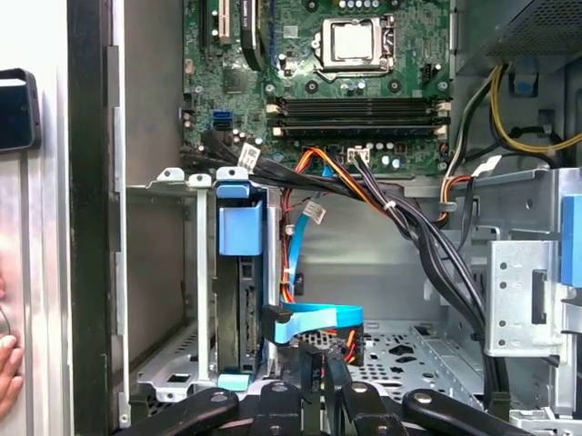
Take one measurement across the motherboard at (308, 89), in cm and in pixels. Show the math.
True size ≈ 24.2 cm
Endpoints: (184, 89), (448, 89)
Apparent size = 448 - 184 = 264 px
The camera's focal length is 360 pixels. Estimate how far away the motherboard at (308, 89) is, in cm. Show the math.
Depth = focal length · true size / apparent size = 360 · 24.2 / 264 = 33.0 cm
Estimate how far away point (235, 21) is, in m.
0.33
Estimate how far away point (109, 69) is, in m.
0.18
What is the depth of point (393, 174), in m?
0.33
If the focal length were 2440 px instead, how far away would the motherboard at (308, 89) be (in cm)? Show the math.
Depth = focal length · true size / apparent size = 2440 · 24.2 / 264 = 223.7 cm
